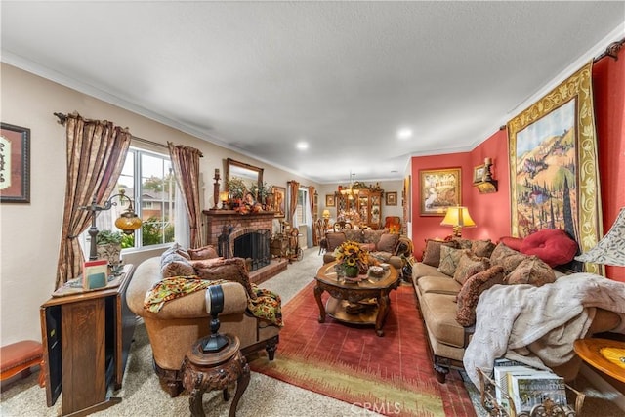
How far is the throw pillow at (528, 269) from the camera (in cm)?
167.9
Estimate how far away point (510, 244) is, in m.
2.430
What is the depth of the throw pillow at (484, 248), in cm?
275.0
